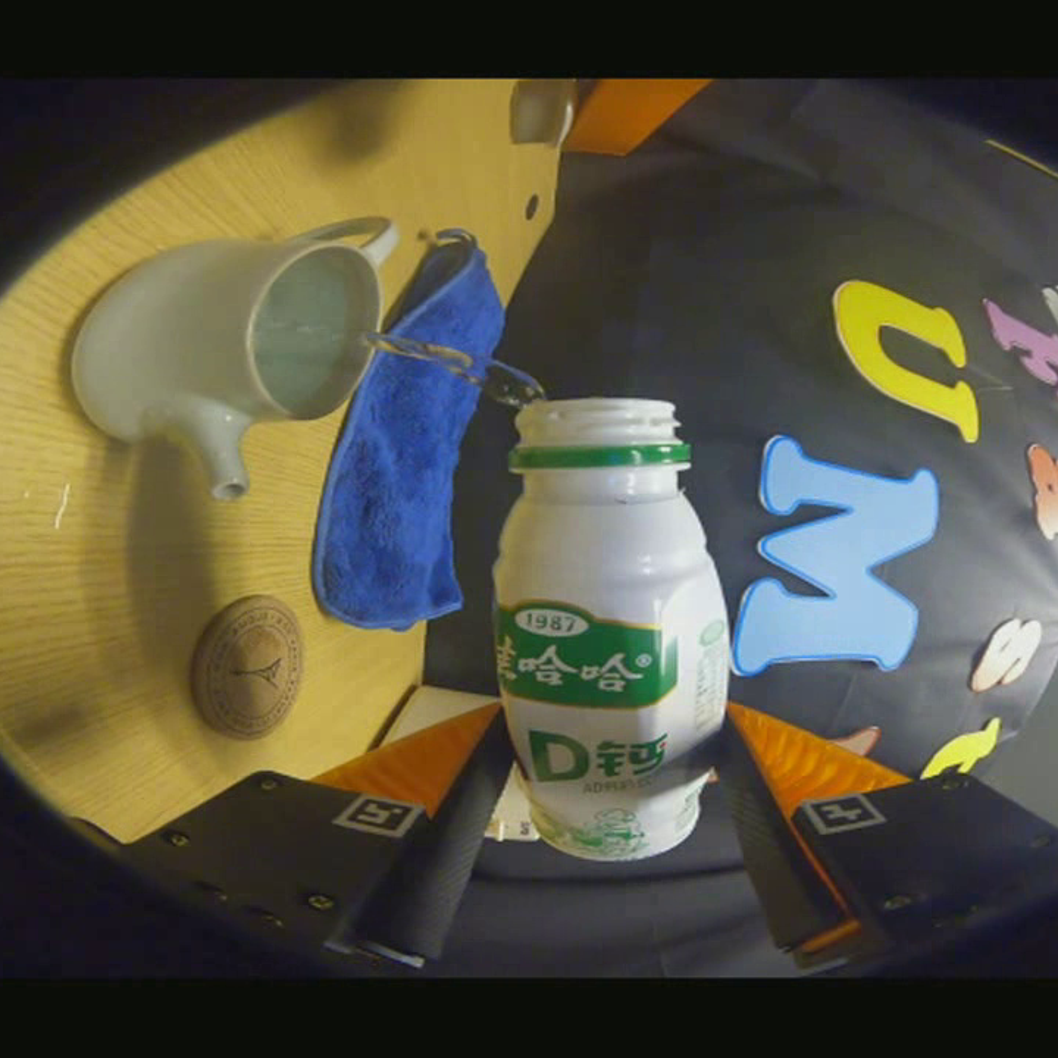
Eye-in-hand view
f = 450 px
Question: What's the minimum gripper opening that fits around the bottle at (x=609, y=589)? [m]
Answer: 0.056 m

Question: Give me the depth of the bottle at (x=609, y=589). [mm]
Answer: 91 mm

